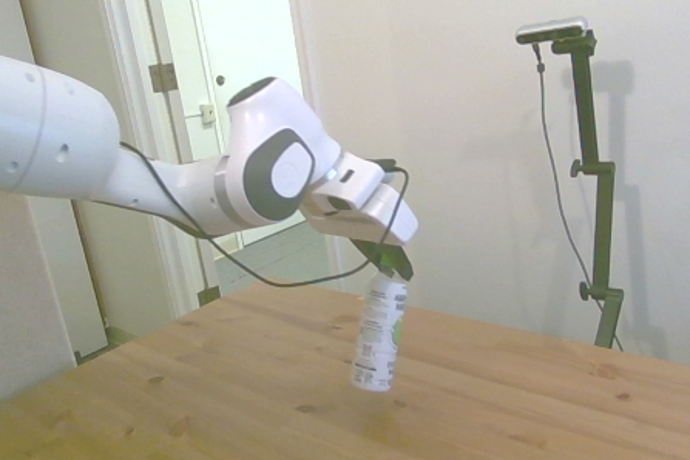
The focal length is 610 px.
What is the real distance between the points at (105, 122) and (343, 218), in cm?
36.4
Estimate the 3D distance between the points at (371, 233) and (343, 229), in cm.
5.9
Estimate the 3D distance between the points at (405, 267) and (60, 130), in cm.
50.4
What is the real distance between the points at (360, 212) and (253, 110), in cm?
17.4
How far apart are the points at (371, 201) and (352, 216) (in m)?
0.062
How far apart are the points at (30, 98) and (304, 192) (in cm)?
29.8
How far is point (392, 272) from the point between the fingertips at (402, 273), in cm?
1.5
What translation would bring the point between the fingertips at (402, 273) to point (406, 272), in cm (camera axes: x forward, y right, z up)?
-2.3, 0.5, 0.5
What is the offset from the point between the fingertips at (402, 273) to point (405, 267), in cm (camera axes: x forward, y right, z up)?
-2.7, 0.2, 1.2
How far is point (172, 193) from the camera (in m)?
0.703
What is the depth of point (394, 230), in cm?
74.2
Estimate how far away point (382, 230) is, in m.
0.763
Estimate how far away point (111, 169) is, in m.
0.541
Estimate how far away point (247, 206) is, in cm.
65.7
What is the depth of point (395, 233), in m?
0.744
